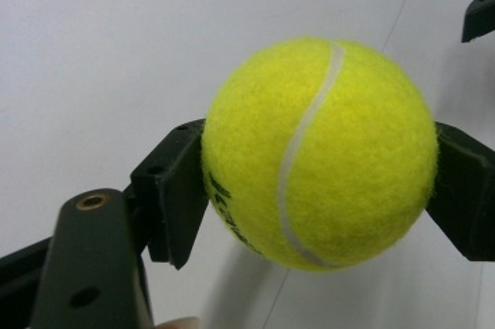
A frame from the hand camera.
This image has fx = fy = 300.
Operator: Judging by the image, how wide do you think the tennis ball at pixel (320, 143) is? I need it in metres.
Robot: 0.054m or so.
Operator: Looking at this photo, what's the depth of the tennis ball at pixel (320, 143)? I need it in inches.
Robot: About 2.2in from the camera.
